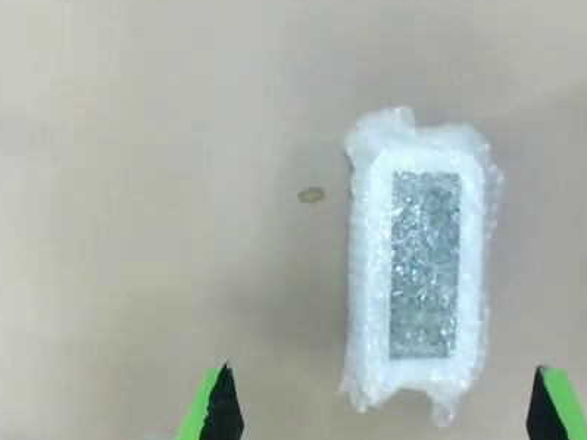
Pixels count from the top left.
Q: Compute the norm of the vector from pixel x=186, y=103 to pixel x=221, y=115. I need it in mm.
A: The 3D distance between pixel x=186, y=103 and pixel x=221, y=115 comes to 25 millimetres.
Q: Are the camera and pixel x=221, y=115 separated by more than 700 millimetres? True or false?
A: false
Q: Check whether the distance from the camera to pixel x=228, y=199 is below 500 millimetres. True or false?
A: true
